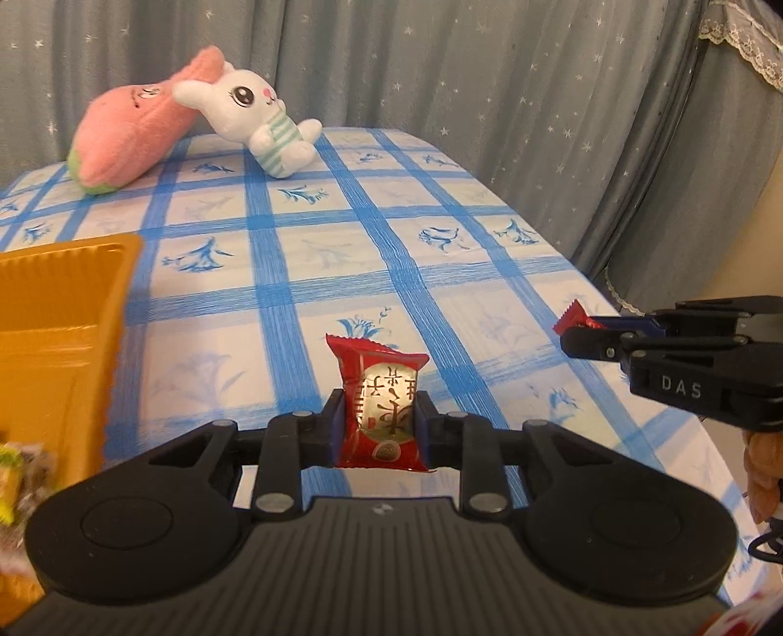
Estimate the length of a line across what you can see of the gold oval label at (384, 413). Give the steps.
Physical span: about 3.2 cm
Edges: (383, 441), (386, 363)
Apparent span = sqrt((386 - 383)^2 + (441 - 363)^2) = 78 px
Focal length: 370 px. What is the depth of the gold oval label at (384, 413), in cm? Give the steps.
Distance from the camera = focal length * physical span / apparent span = 370 * 3.2 / 78 = 15.2 cm
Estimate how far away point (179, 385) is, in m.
0.211
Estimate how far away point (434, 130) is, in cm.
76.1
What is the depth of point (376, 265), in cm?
33.3
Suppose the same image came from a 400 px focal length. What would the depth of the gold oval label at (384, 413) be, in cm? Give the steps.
Distance from the camera = focal length * physical span / apparent span = 400 * 3.2 / 78 = 16.4 cm
